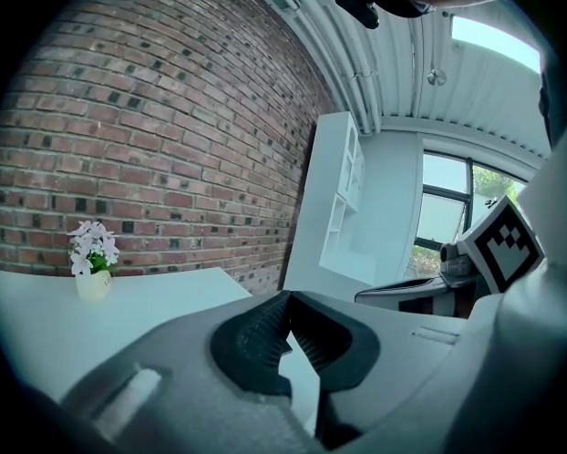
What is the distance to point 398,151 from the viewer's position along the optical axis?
1.454 meters

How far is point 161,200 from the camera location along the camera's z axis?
1.285 feet

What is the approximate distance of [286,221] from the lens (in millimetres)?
1005

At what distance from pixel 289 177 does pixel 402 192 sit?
5.447 ft

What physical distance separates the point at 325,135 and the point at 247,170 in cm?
67.4

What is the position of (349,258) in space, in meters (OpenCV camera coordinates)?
(0.634, 0.305, 1.228)

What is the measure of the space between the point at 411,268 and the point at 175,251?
268.1 cm

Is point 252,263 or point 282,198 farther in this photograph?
point 282,198

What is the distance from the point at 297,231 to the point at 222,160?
2.196 feet

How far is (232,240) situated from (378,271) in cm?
190.8

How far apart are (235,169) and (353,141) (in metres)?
0.978

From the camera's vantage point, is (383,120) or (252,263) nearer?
(252,263)

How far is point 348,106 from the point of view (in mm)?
1219

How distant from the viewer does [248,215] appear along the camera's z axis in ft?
2.364

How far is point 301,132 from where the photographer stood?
88.7 cm

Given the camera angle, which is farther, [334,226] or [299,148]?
[334,226]

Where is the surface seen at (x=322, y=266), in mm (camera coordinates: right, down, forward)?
(255, 263, 871)

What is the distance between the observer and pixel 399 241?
4.911 ft

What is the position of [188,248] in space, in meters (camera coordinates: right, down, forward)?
(-0.396, 0.090, 0.506)

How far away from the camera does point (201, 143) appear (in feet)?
1.455

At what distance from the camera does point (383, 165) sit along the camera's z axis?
5.184 ft

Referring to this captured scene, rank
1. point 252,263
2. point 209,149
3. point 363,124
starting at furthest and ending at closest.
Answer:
point 363,124, point 252,263, point 209,149

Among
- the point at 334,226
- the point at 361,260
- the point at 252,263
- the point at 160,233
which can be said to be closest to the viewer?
the point at 160,233
